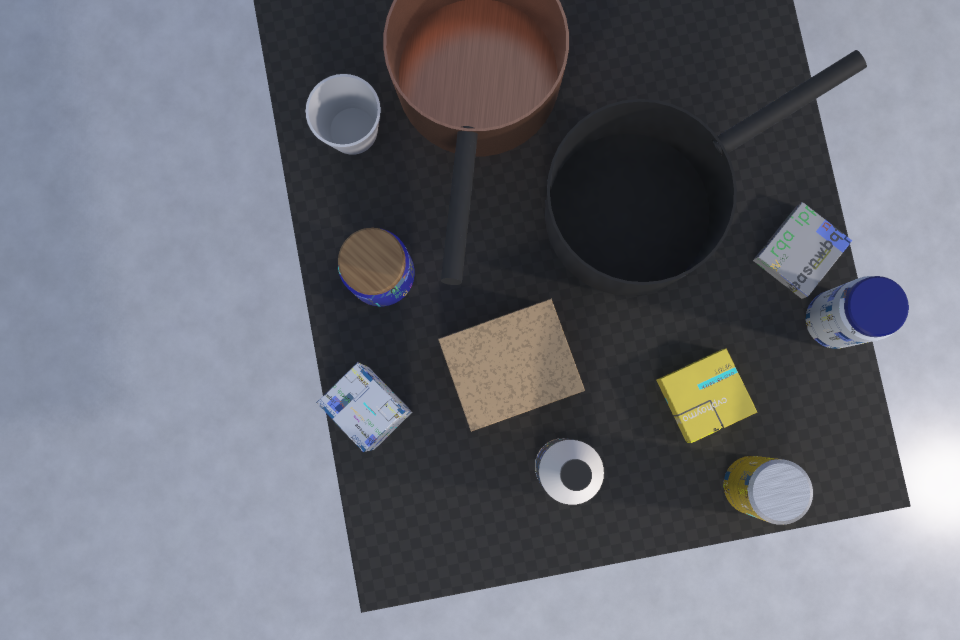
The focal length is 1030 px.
The box at (364, 407) has a width of 3.0 inches.
